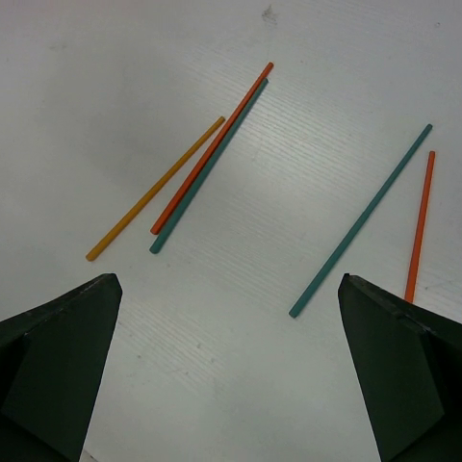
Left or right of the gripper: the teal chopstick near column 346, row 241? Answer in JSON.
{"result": "right"}
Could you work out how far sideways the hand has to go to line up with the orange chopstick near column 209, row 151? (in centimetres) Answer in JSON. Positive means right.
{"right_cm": -1.7}
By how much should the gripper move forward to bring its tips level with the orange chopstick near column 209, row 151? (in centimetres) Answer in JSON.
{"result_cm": 19.6}
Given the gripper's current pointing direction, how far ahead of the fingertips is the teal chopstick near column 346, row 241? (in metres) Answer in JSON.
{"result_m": 0.111}
